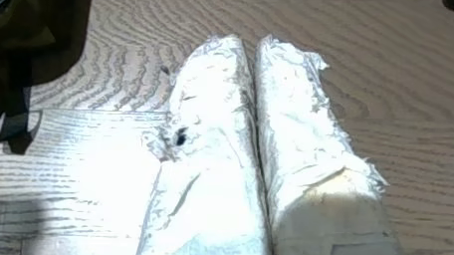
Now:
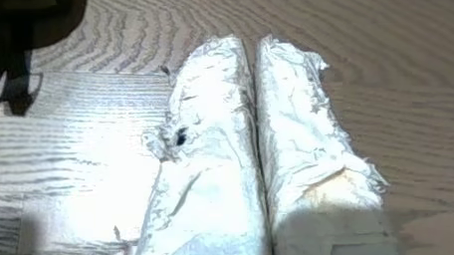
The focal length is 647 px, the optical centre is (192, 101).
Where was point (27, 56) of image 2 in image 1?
[26, 93]
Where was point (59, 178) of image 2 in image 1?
[59, 218]
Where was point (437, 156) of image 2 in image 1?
[443, 194]
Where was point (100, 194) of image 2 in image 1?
[100, 235]
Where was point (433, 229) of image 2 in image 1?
out of view
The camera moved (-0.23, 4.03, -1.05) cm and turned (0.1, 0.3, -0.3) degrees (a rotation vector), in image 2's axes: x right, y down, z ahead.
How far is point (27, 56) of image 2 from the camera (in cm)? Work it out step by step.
Same point in image 1: (26, 93)
Lens distortion: small
Corrected for the turn = (26, 93) rotated by (-0.1, -0.3, 0.3) degrees = (22, 93)
Disparity in y = 93 - 56 = 37 px
Pixels from centre = 93 - 101 = -8 px
Depth = (focal length * move down - pixels from centre * move ahead) / disparity = (647 * 4.03 - (-8) * (-1.05)) / 37 = (2607.41 - 8.4) / 37 = 2599.01 / 37 = 70.2 cm
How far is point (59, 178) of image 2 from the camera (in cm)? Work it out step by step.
Same point in image 1: (59, 218)
Lens distortion: small
Corrected for the turn = (59, 218) rotated by (-0.1, -0.3, 0.3) degrees = (55, 219)
Disparity in y = 219 - 178 = 41 px
Pixels from centre = 219 - 101 = 118 px
Depth = (focal length * move down - pixels from centre * move ahead) / disparity = (647 * 4.03 - 118 * (-1.05)) / 41 = (2607.41 - (-123.9)) / 41 = 2731.31 / 41 = 66.6 cm
